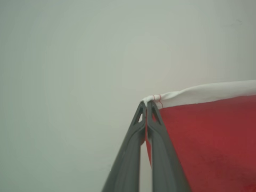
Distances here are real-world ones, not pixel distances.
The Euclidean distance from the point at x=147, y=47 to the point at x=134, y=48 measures four centimetres.
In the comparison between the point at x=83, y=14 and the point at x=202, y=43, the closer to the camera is the point at x=83, y=14.
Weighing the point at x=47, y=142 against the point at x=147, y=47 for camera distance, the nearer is the point at x=47, y=142.
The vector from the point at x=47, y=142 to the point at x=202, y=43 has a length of fifty centimetres.
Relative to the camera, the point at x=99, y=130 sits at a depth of thirty-two centimetres.
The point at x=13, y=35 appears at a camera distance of thirty-one centimetres.
